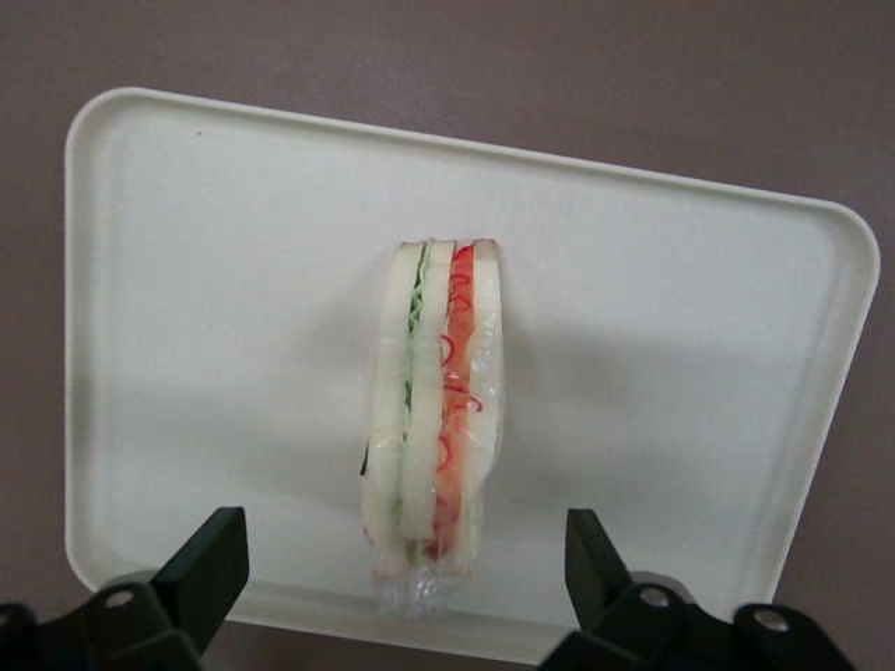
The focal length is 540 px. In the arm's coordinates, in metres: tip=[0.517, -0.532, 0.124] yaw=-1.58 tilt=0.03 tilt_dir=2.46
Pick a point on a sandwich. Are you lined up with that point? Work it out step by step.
Sandwich: pixel (431, 420)
Going straight down, the gripper lands at: (418, 470)
Gap right in the picture ≈ 0.005 m
Gap up in the picture ≈ 0.015 m
Picture right, in the arm's axes = (cos(yaw), sin(yaw)) = (cos(-1.58), sin(-1.58)) = (-0.009, -1.000)
Picture up, in the arm's axes = (-sin(yaw), cos(yaw)) = (1.000, -0.009)
Move = gap right × picture right + gap up × picture up = 0.005 × (-0.009, -1.000) + 0.015 × (1.000, -0.009) = (0.015, -0.005) m
Goal = tip + move = (0.517, -0.532) + (0.015, -0.005) = (0.532, -0.537) m
Length of the move = √(0.015² + (-0.005)²) = 0.016 m
Lined up (within 0.02 m)? 0.016 < 0.02, so yes
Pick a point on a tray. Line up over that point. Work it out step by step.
Tray: pixel (671, 350)
Going straight down, the gripper lands at: (418, 470)
Gap right in the picture ≈ 0.122 m
Gap up in the picture ≈ 0.027 m
Picture right, in the arm's axes = (cos(yaw), sin(yaw)) = (cos(-1.58), sin(-1.58)) = (-0.009, -1.000)
Picture up, in the arm's axes = (-sin(yaw), cos(yaw)) = (1.000, -0.009)
Move = gap right × picture right + gap up × picture up = 0.122 × (-0.009, -1.000) + 0.027 × (1.000, -0.009) = (0.026, -0.122) m
Goal = tip + move = (0.517, -0.532) + (0.026, -0.122) = (0.543, -0.654) m
Length of the move = √(0.026² + (-0.122)²) = 0.125 m
Lined up before the move (within 0.02 m)? 0.125 ≥ 0.02, so no
